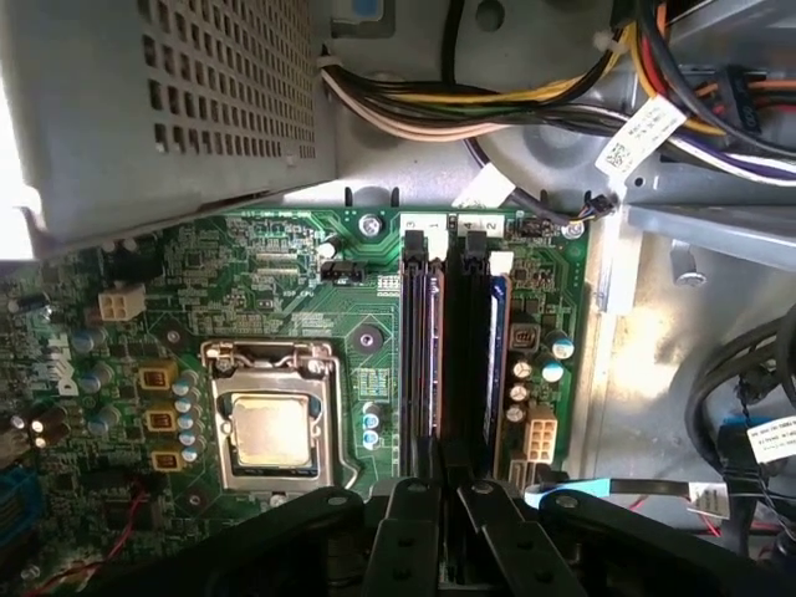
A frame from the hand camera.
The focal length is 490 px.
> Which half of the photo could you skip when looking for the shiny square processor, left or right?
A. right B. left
A
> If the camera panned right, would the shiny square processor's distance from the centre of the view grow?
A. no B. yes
B
